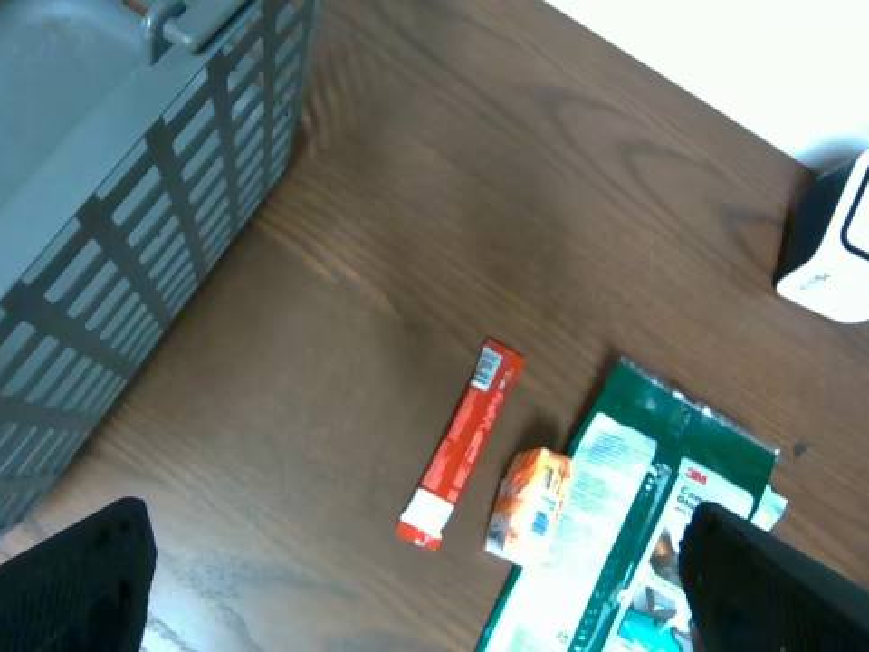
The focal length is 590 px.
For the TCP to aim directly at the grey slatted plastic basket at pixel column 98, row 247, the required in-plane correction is 4.8 inches left and 0.1 inches up.
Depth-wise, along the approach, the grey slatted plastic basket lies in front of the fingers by 5.5 inches.
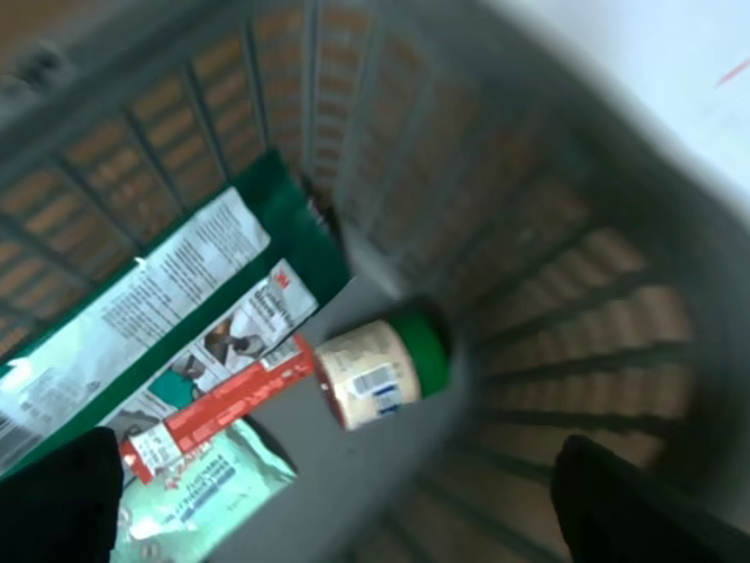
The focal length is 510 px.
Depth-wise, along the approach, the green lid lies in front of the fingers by 10.0 inches.
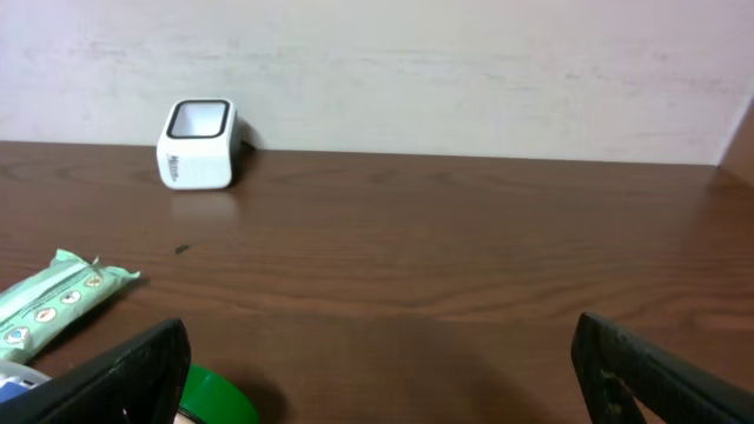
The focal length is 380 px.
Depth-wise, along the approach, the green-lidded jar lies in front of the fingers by 2.4 inches.
